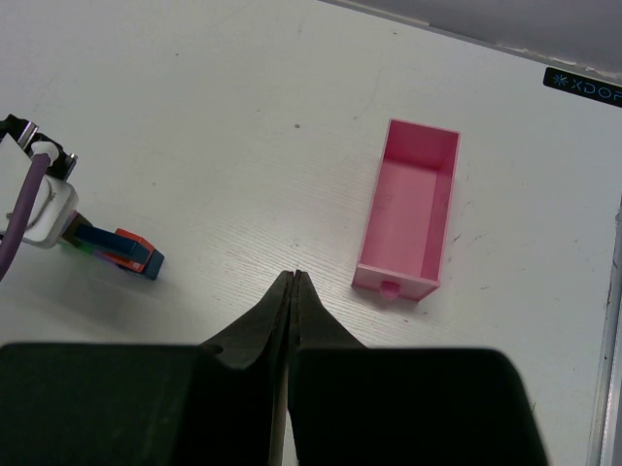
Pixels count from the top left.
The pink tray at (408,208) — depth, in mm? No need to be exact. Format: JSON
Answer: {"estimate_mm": 433}
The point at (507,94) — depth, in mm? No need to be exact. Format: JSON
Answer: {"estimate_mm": 489}
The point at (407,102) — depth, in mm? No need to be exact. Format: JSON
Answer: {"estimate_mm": 487}
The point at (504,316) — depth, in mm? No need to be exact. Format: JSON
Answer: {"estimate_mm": 391}
